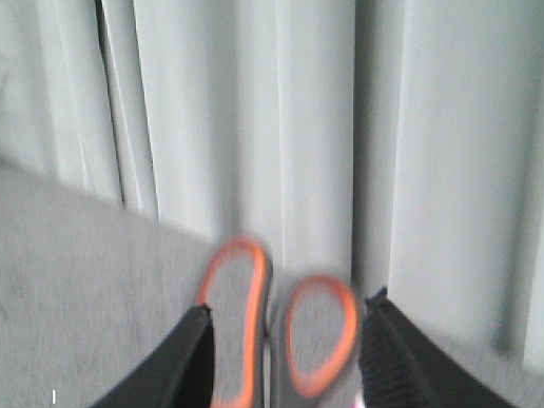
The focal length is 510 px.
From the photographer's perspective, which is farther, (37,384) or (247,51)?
(247,51)

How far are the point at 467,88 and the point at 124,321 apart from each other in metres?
0.334

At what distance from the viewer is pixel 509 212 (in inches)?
15.97

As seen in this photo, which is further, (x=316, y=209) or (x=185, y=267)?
(x=185, y=267)

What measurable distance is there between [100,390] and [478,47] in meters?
0.362

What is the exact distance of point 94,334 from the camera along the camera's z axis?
42.8cm

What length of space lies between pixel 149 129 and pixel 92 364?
29.0cm

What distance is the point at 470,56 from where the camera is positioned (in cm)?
37.2

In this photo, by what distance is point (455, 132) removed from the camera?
0.393m

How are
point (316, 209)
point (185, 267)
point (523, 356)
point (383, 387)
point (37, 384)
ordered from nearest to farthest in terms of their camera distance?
1. point (383, 387)
2. point (37, 384)
3. point (523, 356)
4. point (316, 209)
5. point (185, 267)

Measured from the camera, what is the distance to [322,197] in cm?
47.9

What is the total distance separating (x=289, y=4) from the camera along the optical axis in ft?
1.374

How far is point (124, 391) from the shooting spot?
7.9 cm

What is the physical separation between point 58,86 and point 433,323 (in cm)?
55.0

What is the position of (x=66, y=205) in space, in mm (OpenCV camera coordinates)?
(-266, 1, 685)

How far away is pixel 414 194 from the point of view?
0.421 meters

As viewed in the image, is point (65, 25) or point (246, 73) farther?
point (65, 25)

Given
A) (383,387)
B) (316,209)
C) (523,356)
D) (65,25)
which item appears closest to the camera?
(383,387)

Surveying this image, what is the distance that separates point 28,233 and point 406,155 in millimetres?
438

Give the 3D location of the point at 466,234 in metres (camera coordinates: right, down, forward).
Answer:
(0.159, 0.025, 0.417)

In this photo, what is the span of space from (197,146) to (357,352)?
380mm

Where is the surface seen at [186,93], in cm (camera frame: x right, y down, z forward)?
(-8.9, -11.6, 54.2)

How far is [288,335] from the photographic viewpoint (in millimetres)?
218
